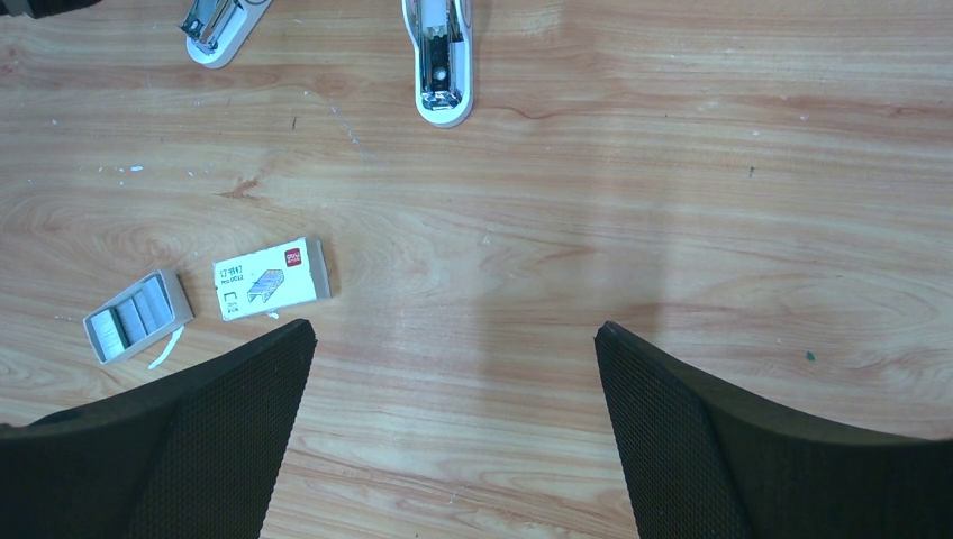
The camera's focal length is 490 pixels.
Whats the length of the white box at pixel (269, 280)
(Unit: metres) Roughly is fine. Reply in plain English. Along its longest axis, the white box at pixel (269, 280) measures 0.06 metres.
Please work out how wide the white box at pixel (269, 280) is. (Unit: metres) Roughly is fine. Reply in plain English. The true width of the white box at pixel (269, 280) is 0.03 metres.
